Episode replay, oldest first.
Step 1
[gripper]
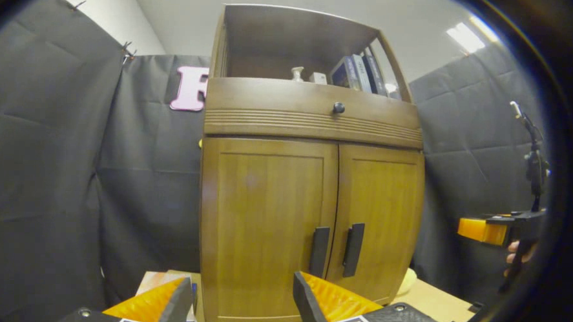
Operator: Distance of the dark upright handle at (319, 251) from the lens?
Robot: Looks like 15.1 in.
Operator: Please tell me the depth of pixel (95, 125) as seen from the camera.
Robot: Somewhere near 24.1 in.
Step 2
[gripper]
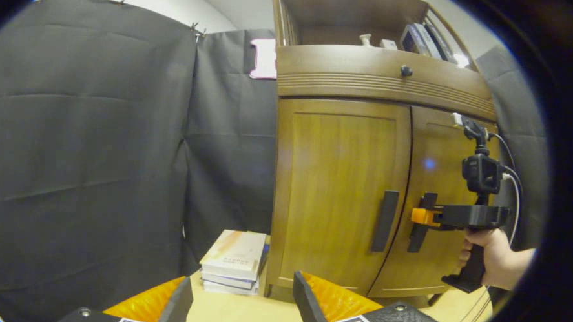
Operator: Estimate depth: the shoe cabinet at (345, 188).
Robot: Looks like 16.6 in.
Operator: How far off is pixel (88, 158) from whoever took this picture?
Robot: Approximately 18.2 in.
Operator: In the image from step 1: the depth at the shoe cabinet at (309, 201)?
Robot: I'd estimate 16.6 in.
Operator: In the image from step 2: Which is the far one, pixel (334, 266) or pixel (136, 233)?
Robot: Pixel (136, 233) is further away.
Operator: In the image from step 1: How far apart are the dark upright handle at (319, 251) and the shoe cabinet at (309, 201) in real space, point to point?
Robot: ~4.8 in
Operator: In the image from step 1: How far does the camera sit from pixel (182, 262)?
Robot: 32.6 in.
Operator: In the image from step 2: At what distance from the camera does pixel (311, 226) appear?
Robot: Roughly 17.5 in.
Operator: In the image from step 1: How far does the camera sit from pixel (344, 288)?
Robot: Somewhere near 16.8 in.
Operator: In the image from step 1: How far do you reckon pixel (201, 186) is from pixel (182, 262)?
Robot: It comes to 30.7 in.
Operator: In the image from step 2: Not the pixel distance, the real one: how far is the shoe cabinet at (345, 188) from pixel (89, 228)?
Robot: I'd say 32.7 in.
